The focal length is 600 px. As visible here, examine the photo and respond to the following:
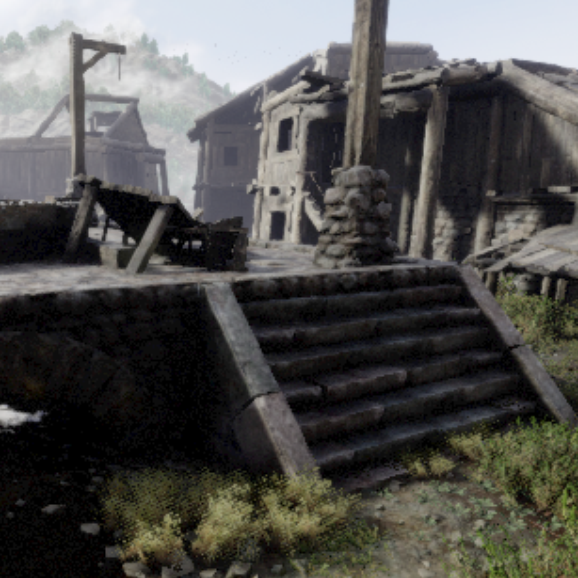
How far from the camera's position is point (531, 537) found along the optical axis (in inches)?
185

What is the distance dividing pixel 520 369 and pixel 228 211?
28.1 m

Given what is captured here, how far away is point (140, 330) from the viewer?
524cm

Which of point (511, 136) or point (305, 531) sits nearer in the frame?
point (305, 531)

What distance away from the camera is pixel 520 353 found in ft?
24.4

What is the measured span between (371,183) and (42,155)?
31.2 metres

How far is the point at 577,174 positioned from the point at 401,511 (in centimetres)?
1236

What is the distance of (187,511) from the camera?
4.45 m

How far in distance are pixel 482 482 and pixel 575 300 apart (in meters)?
10.7

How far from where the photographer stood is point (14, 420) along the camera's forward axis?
602 centimetres

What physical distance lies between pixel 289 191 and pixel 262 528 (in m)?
15.8

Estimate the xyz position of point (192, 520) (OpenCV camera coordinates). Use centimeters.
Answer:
(-71, 171, 429)

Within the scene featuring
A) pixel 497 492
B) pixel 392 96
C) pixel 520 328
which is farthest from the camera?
pixel 392 96

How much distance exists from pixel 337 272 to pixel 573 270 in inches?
270

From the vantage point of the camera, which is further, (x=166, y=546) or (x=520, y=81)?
(x=520, y=81)

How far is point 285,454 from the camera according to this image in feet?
15.9

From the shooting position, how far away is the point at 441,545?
4.45m

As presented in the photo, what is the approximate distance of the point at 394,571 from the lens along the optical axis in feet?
13.3

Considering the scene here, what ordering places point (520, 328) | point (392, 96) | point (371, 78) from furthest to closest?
point (392, 96) → point (520, 328) → point (371, 78)

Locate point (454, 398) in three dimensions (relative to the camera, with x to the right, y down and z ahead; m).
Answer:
(1.67, 1.16, 6.60)

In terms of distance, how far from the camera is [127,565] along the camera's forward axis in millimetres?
3701

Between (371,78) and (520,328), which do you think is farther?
(520,328)

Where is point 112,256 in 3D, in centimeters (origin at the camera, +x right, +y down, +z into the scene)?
(-219, -39, 718)
